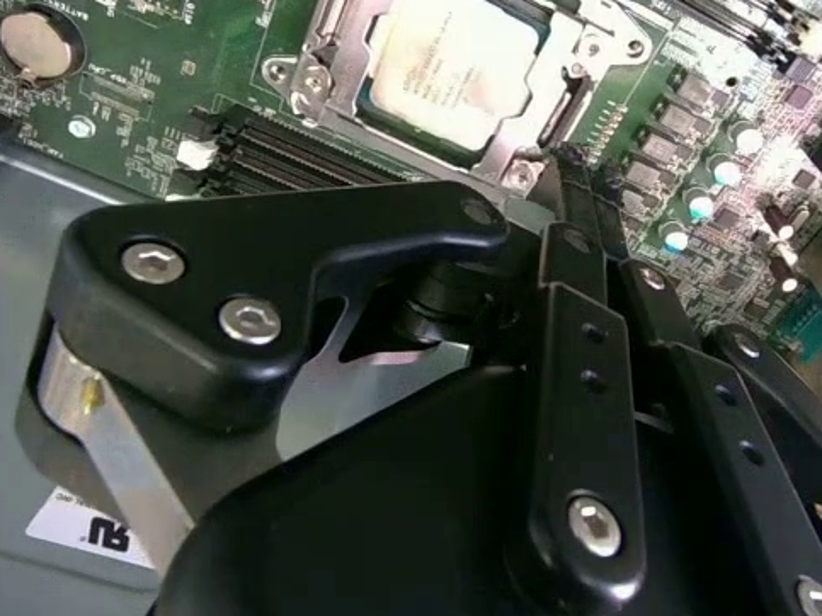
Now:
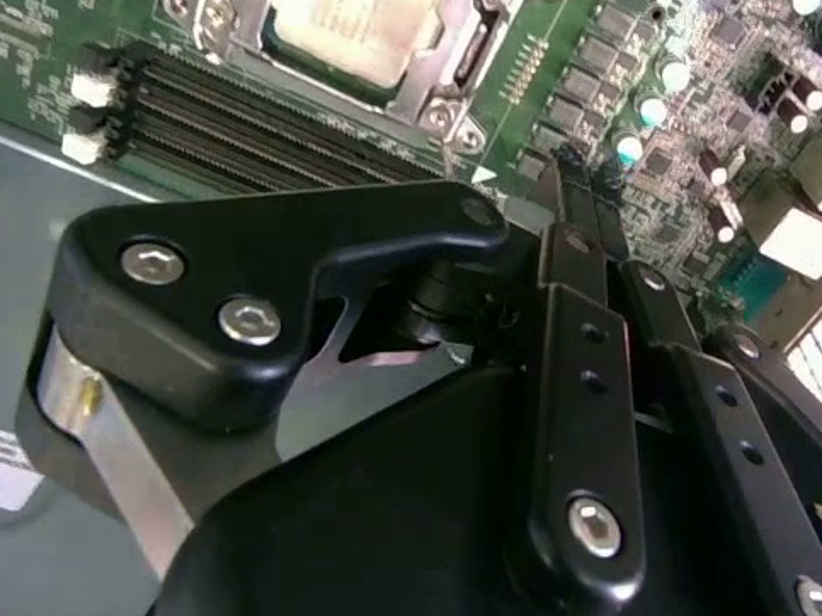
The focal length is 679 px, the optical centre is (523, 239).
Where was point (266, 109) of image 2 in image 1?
[353, 168]
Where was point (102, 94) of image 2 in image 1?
[204, 157]
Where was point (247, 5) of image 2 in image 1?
[345, 75]
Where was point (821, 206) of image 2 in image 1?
out of view
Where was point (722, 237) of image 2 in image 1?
[786, 287]
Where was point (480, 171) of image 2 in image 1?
hidden
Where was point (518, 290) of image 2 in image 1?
on the gripper
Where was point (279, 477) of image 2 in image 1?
on the gripper
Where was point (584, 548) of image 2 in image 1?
on the gripper
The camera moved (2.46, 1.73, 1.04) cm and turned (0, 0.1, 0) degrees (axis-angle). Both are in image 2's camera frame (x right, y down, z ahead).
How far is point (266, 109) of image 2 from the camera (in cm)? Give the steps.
In image 1: (353, 168)
Lens distortion: small
Corrected for the turn = (353, 168) rotated by (0, -0.1, 0) degrees = (352, 168)
Disparity in x = 352 - 266 = 86 px
Pixels from centre = 352 - 523 = -171 px
Depth = (focal length * move right - pixels from centre * move ahead) / disparity = (679 * 2.46 - (-171) * 1.04) / 86 = (1670.34 - (-177.84)) / 86 = 1848.18 / 86 = 21.5 cm
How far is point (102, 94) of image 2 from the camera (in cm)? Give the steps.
In image 1: (204, 157)
Lens distortion: small
Corrected for the turn = (204, 157) rotated by (0, -0.1, 0) degrees = (203, 157)
Disparity in x = 203 - 102 = 101 px
Pixels from centre = 203 - 523 = -320 px
Depth = (focal length * move right - pixels from centre * move ahead) / disparity = (679 * 2.46 - (-320) * 1.04) / 101 = (1670.34 - (-332.8)) / 101 = 2003.14 / 101 = 19.8 cm
